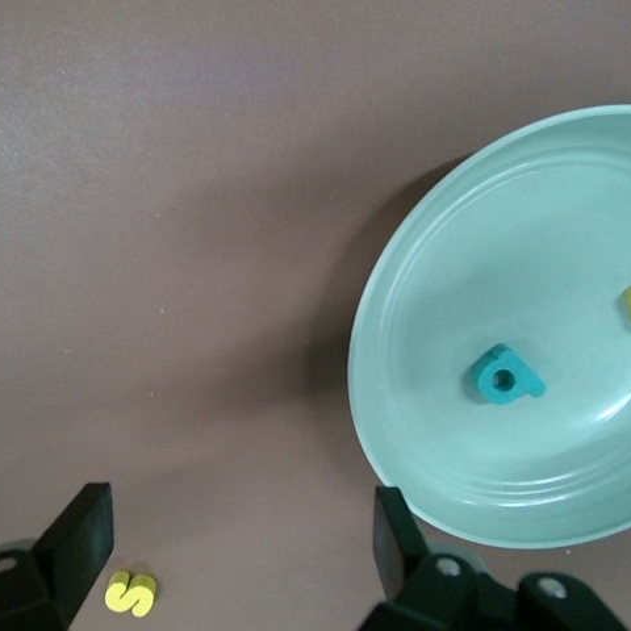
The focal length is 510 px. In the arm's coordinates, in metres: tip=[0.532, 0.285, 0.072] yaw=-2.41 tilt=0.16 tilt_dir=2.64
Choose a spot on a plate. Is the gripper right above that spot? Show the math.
Plate: at (435, 250)
Where the gripper would land: (246, 401)
Gap right in the image ≈ 0.081 m
Gap up in the image ≈ 0.071 m
Image right, in the arm's axes = (cos(yaw), sin(yaw)) = (cos(-2.41), sin(-2.41)) = (-0.744, -0.668)
Image up, in the arm's axes = (-sin(yaw), cos(yaw)) = (0.668, -0.744)
Move = gap right × image right + gap up × image up = 0.081 × (-0.744, -0.668) + 0.071 × (0.668, -0.744) = (-0.013, -0.107) m
New position = tip + move = (0.532, 0.285) + (-0.013, -0.107) = (0.519, 0.178) m
Length of the move = √((-0.013)² + (-0.107)²) = 0.108 m
Lined up (within 0.02 m)? 0.108 ≥ 0.02, so no
